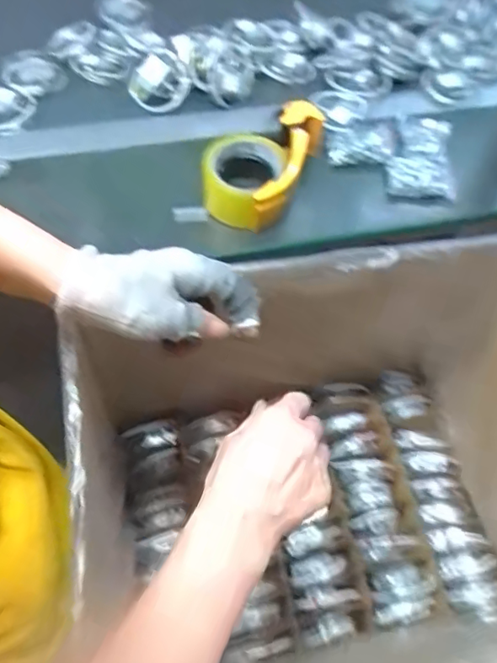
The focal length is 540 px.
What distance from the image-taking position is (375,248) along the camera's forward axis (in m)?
0.49

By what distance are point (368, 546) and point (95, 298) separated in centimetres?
46.3

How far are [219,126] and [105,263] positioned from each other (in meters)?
0.45

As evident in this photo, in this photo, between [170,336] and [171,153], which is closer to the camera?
[170,336]

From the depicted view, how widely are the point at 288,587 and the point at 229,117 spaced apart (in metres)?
0.60

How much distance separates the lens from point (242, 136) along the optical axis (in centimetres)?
66.8

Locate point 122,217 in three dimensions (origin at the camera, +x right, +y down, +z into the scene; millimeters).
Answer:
(-157, -142, 677)

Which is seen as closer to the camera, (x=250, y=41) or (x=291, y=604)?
(x=291, y=604)

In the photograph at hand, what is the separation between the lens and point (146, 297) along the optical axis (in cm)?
34.7

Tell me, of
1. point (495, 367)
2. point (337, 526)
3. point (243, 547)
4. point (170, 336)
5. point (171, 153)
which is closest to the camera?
point (243, 547)

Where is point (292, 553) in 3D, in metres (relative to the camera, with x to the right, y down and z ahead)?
(0.052, 0.264, 0.652)

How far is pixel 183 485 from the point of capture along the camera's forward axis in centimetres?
67.0

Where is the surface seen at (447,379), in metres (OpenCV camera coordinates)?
(0.242, 0.058, 0.662)

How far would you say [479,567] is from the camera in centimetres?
64.6

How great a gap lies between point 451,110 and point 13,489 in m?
0.75

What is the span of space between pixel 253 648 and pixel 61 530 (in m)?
0.24

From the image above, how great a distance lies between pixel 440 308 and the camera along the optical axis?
546 mm

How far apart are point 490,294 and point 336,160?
0.30 metres

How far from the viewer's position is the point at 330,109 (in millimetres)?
750

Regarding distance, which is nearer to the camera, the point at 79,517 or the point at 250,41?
the point at 79,517

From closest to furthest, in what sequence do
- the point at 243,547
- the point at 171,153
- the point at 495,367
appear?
the point at 243,547
the point at 495,367
the point at 171,153

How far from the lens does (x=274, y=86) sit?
766 mm

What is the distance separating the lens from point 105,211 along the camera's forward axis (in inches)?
26.69
